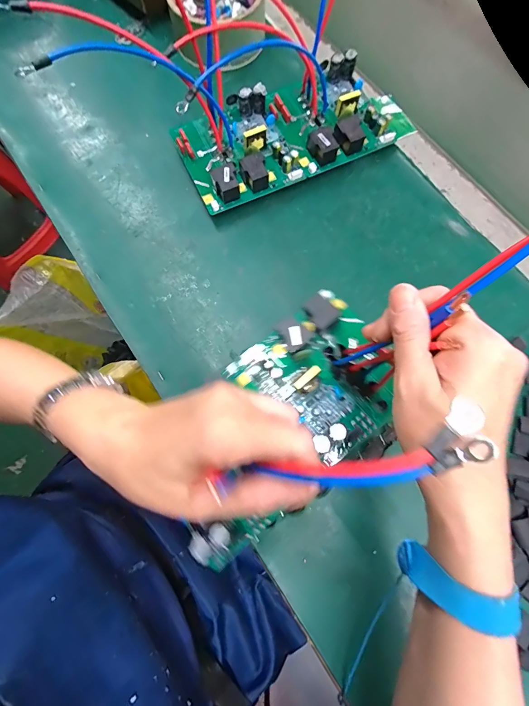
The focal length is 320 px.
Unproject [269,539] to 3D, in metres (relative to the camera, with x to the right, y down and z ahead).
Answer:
(0.005, 0.166, 0.288)

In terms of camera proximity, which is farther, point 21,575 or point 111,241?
point 111,241

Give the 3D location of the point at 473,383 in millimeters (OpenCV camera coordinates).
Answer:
(101, 15, 155)

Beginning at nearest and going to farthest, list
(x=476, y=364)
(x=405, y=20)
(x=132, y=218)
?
(x=476, y=364), (x=132, y=218), (x=405, y=20)

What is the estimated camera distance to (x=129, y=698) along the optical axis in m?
0.169

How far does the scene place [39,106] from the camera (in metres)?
0.423

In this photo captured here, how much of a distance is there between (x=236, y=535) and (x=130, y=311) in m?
0.243

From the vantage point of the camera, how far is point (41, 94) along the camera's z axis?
0.430 m

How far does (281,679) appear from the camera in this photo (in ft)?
3.523

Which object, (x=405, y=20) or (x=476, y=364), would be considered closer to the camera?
(x=476, y=364)

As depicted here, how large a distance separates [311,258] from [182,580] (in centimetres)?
37.3

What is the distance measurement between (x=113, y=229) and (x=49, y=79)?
0.264 meters

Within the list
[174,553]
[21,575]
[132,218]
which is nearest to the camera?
[21,575]

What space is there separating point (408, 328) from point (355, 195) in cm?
27.3

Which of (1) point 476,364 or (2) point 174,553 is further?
(2) point 174,553

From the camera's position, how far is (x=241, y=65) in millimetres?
439

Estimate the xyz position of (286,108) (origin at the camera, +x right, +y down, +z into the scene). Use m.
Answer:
(0.026, -0.293, 0.387)

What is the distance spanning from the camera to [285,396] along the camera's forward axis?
29.9 cm

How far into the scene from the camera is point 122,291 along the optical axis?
1.160 ft

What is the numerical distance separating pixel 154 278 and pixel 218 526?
256 millimetres

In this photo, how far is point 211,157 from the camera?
0.376m

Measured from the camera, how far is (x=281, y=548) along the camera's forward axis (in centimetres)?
28.6

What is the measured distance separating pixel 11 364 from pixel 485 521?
1.166 feet
